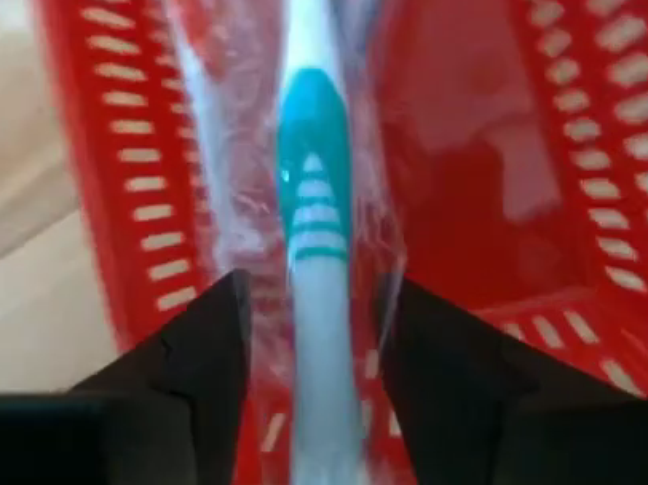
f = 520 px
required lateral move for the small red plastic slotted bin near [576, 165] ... right
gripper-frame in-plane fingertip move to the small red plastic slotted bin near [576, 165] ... right 6.6 cm / up 2.2 cm
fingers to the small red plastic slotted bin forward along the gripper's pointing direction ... 2.6 cm
